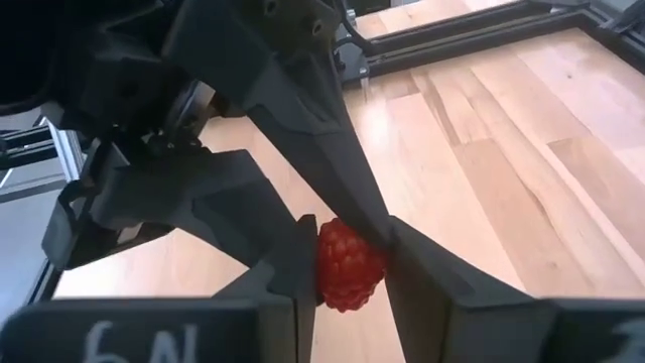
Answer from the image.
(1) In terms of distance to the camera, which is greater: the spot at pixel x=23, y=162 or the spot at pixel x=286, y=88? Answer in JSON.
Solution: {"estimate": "spot at pixel x=23, y=162"}
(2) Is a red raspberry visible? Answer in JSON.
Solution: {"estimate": true}
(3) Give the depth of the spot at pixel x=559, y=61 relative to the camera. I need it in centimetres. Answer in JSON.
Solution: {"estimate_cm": 41.5}
